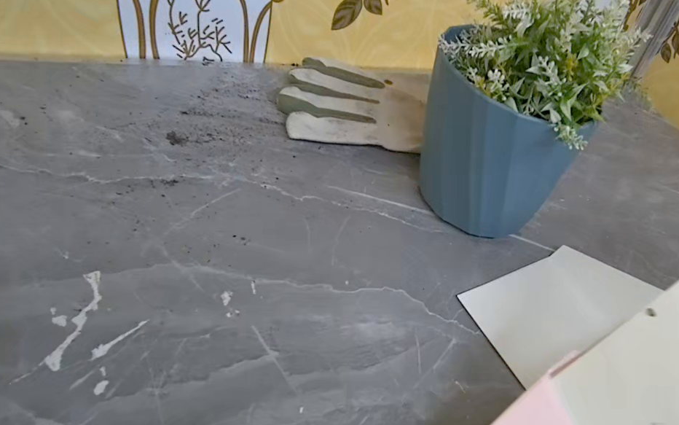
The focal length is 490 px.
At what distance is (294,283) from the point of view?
13.45 inches

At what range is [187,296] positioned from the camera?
0.325 metres

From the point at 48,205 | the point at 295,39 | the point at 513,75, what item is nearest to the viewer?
the point at 513,75

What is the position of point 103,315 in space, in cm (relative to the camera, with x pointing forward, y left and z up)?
(30.9, 12.2, -5.4)

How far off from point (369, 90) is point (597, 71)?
260mm

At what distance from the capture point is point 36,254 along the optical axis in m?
0.333

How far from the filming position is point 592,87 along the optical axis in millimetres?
305

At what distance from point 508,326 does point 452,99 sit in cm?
15.9

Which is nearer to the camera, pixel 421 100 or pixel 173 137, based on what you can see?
pixel 173 137

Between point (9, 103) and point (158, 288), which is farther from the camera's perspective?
point (9, 103)

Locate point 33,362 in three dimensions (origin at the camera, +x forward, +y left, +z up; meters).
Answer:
(0.285, 0.143, -0.071)

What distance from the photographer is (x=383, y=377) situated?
0.297 metres

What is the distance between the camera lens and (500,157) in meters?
0.334

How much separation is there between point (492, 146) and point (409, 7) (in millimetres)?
316

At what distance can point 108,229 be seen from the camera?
1.158 feet

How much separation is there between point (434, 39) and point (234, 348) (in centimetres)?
46.2

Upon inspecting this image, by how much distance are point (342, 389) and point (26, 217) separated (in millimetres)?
210

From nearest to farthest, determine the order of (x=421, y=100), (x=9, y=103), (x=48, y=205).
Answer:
(x=48, y=205) < (x=9, y=103) < (x=421, y=100)

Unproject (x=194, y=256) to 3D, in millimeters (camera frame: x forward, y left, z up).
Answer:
(347, 87, -27)

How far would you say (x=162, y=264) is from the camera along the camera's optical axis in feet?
1.110

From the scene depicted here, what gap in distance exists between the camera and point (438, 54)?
353 mm

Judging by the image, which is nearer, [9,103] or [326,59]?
[9,103]

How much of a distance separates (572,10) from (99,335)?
1.065 feet
